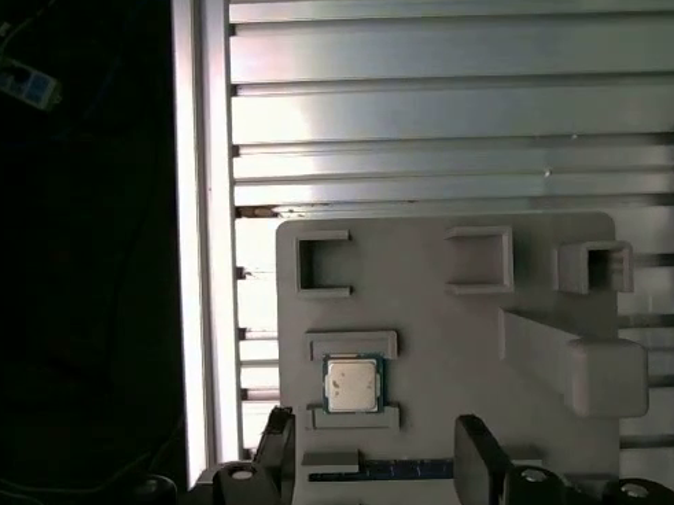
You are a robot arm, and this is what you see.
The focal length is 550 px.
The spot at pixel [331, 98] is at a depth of 35.7 cm.
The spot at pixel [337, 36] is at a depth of 35.7 cm.
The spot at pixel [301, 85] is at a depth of 35.8 cm.
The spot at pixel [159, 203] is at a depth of 120.6 cm.
